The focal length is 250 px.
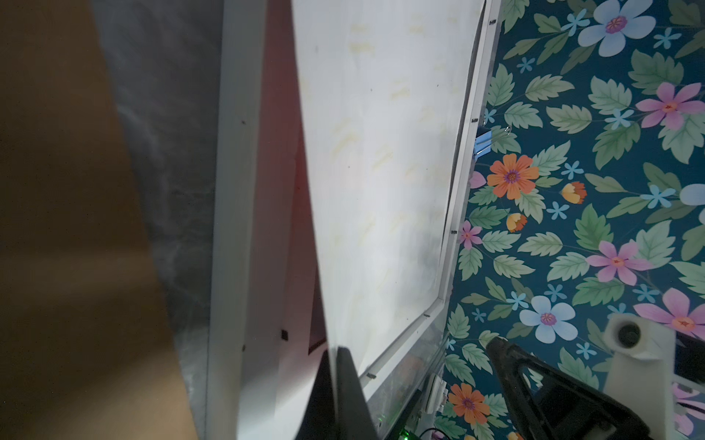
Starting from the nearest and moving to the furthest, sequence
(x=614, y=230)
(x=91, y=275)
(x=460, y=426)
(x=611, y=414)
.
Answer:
(x=91, y=275) → (x=611, y=414) → (x=614, y=230) → (x=460, y=426)

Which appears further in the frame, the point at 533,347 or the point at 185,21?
the point at 533,347

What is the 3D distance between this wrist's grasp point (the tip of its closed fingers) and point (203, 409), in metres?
0.065

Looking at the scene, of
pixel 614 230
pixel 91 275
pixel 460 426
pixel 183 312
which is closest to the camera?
pixel 91 275

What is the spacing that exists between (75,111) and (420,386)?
0.535 meters

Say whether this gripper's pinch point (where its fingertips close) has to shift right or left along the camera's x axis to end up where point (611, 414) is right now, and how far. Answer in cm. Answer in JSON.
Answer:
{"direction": "right", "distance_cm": 19.6}

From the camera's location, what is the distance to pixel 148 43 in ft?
0.236

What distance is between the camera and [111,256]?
0.243 ft

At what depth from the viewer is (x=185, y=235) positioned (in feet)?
0.293

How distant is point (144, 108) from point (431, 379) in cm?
56.7

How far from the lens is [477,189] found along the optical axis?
55.6 centimetres

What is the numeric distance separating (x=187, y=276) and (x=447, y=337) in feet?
2.147

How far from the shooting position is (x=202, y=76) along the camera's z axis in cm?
8.4

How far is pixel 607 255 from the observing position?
443 millimetres

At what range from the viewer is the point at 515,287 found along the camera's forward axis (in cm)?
52.7

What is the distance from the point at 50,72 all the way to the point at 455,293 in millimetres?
671

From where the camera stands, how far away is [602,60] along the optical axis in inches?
17.01

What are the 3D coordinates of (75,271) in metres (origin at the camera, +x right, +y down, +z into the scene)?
(-0.073, 0.012, 0.068)

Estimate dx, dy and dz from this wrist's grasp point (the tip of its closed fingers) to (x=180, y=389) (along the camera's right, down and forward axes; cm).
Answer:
(-6.2, 1.1, 0.4)

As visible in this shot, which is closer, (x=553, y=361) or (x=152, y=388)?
(x=152, y=388)

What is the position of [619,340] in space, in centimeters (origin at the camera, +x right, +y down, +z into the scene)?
(24.2, 9.4, 21.2)

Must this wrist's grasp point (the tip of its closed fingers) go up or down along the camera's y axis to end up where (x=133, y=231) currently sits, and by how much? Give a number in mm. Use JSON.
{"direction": "up", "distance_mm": 48}

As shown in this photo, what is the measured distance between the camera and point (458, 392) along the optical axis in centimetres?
60.5

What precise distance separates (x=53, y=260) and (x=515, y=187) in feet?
2.099

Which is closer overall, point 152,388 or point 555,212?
point 152,388

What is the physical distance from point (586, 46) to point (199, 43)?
0.655 metres

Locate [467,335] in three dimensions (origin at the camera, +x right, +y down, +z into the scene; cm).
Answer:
(30.7, 25.2, 58.7)
